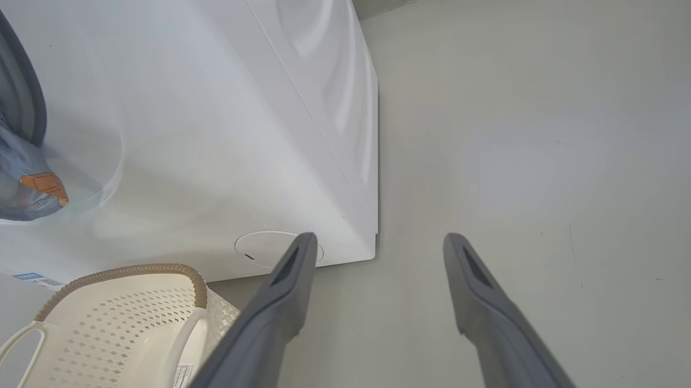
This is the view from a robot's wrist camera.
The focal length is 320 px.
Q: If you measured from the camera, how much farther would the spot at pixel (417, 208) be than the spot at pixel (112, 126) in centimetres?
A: Relative to the spot at pixel (112, 126), the spot at pixel (417, 208) is further back by 20.0 cm.
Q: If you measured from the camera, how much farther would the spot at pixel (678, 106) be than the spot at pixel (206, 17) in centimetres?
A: Relative to the spot at pixel (206, 17), the spot at pixel (678, 106) is further back by 19.1 cm.
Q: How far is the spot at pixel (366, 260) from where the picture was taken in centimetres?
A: Measured from the camera, the spot at pixel (366, 260) is 43.6 cm away.
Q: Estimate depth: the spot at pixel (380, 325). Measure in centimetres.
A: The distance from the camera to the spot at pixel (380, 325) is 38.1 cm.
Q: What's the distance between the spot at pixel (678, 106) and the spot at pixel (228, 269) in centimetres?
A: The straight-line distance between the spot at pixel (678, 106) and the spot at pixel (228, 269) is 64.7 cm.
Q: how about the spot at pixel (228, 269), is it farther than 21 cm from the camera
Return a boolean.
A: True
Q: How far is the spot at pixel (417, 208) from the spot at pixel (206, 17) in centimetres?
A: The estimated distance from the spot at pixel (206, 17) to the spot at pixel (417, 208) is 34.6 cm.
